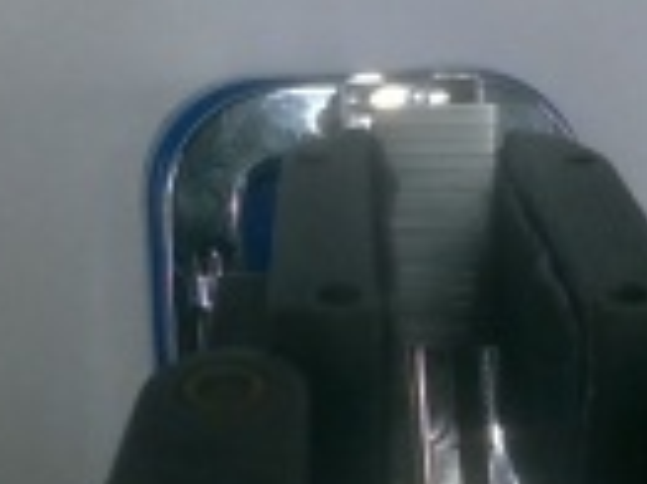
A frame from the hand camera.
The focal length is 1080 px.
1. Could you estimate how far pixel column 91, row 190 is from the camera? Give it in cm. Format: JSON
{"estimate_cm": 14.7}
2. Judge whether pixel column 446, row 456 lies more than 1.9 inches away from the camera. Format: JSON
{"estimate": true}
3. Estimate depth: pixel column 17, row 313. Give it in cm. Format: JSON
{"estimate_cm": 14.5}
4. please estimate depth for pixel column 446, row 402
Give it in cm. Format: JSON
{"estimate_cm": 9.8}
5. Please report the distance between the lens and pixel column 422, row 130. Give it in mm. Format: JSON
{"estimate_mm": 97}
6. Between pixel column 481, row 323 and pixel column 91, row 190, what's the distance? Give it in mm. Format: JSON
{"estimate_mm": 69}
